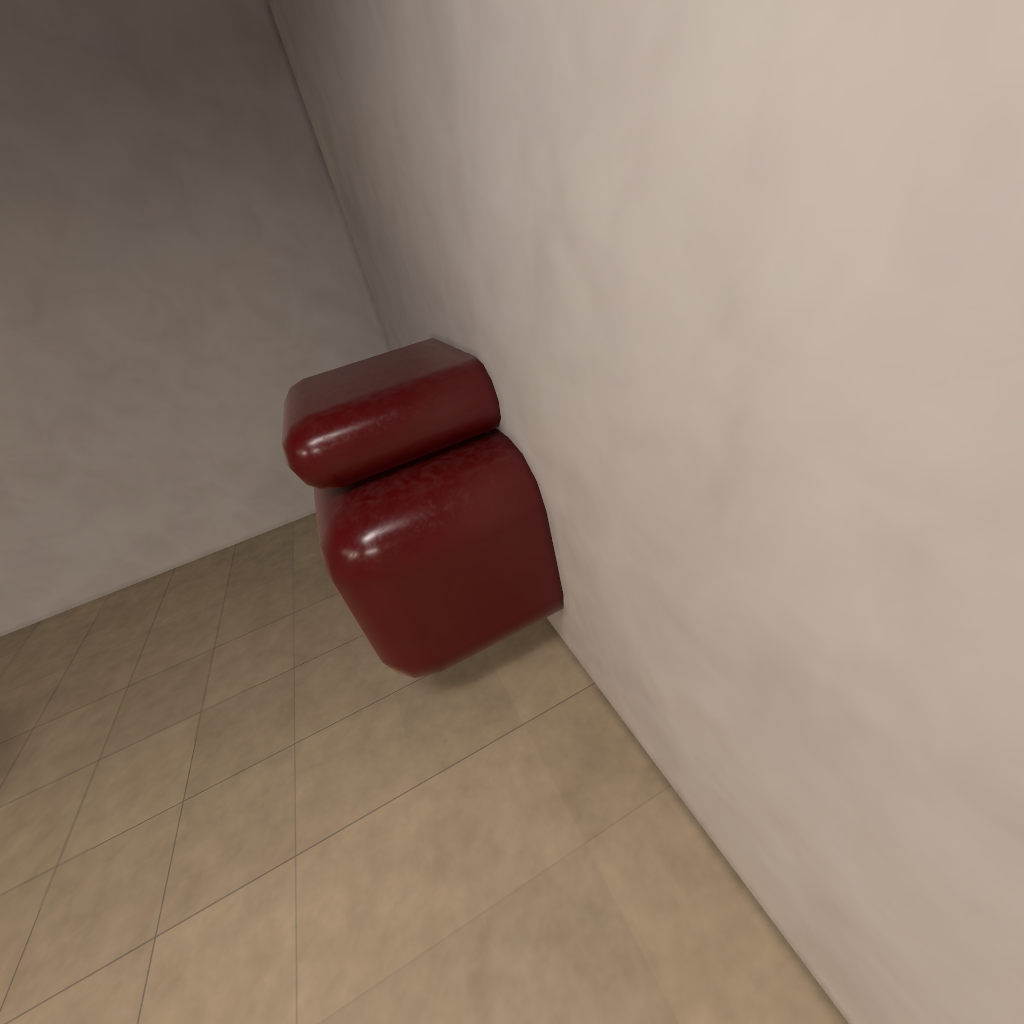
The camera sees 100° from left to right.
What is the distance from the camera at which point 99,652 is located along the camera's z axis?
3.554 meters

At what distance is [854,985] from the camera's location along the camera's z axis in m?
1.188

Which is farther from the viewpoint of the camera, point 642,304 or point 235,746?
point 235,746

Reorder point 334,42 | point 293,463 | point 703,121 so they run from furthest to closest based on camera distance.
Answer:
point 334,42 > point 293,463 > point 703,121

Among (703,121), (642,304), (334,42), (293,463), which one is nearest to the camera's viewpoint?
(703,121)

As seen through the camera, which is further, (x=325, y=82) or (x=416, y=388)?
(x=325, y=82)

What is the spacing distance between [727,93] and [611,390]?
0.583m

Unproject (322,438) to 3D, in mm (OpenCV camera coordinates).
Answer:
(-767, -297, 1745)

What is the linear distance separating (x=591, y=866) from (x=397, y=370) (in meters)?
2.324

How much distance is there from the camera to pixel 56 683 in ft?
10.995

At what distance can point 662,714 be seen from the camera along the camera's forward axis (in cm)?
167.4

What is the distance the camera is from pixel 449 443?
6.623ft

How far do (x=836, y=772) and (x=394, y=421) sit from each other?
1.757 m

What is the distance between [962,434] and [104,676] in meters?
4.785

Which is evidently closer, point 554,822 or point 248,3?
point 554,822

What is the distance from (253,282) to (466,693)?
3.773m

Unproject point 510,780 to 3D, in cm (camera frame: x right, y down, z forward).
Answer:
(-0.7, 129.1, 207.4)

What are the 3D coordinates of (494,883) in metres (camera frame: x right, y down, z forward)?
(-0.072, 1.519, 1.764)

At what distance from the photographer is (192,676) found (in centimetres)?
310.0

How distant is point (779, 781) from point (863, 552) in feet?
2.635

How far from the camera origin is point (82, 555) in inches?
159.44

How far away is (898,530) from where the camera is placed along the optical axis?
59.9cm

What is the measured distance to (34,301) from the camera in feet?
10.528
